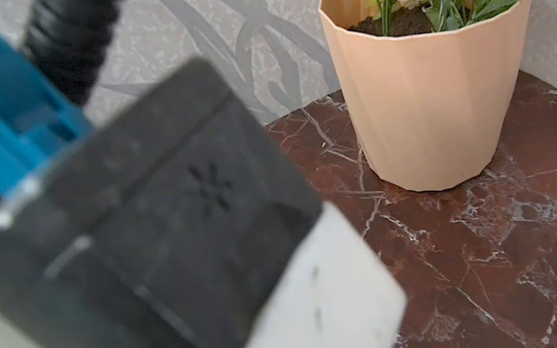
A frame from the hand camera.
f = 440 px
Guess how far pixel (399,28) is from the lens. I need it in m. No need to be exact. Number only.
0.47
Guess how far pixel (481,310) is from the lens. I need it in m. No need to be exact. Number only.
0.36
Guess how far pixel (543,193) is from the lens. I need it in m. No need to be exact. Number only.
0.42
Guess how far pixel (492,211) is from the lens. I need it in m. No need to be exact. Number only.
0.43
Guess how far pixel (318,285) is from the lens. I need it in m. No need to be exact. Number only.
0.06
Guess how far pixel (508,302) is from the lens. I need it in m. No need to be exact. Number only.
0.35
